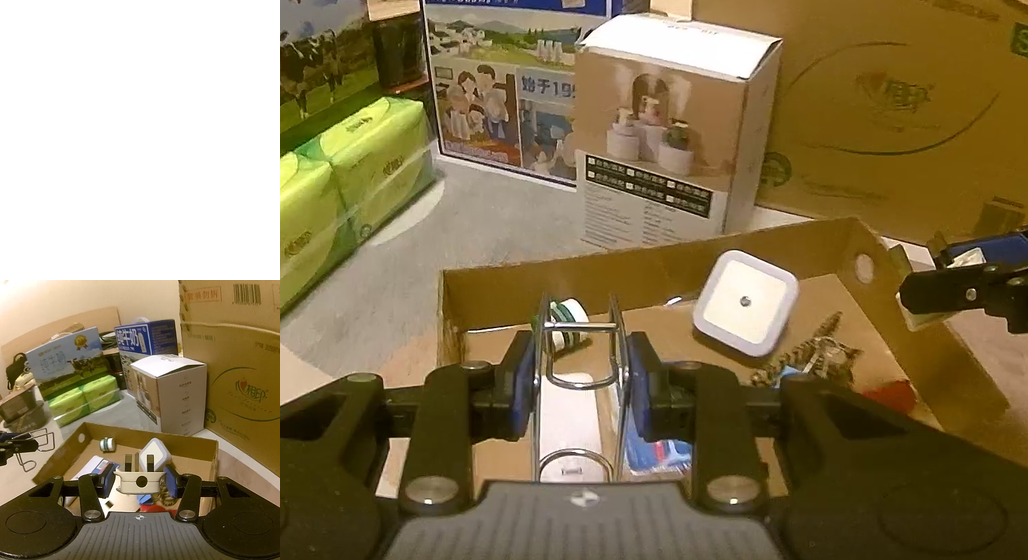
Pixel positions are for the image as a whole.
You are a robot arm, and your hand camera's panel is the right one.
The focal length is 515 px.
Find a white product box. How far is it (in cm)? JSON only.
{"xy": [666, 126], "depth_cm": 36.2}
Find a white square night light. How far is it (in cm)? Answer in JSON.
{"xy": [744, 309], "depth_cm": 34.5}
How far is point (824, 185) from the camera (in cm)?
47.0
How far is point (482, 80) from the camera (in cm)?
51.3
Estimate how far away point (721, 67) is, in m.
0.33
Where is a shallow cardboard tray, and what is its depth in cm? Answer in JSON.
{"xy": [935, 333], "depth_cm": 29.7}
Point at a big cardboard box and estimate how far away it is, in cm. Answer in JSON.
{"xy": [908, 72], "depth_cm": 37.2}
